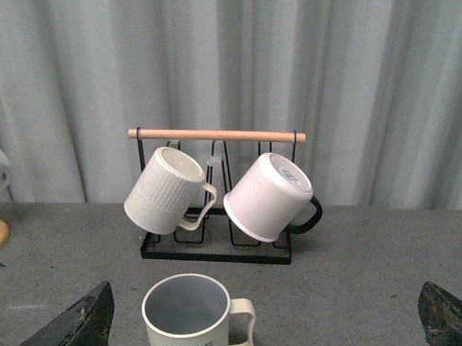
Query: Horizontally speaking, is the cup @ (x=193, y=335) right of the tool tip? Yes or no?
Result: no
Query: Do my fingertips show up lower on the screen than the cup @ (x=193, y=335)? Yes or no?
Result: no
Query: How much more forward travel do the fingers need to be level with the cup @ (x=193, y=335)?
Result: 0.147 meters
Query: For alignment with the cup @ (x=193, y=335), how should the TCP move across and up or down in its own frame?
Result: 0.038 meters left, 0.187 meters down
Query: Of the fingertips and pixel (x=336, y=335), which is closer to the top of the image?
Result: the fingertips
